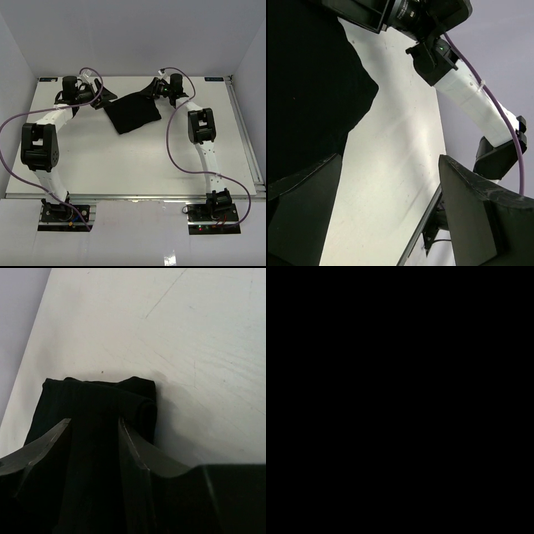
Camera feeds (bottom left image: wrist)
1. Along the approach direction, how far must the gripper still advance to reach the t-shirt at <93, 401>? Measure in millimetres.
43
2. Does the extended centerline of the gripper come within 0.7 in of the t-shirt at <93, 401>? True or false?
false
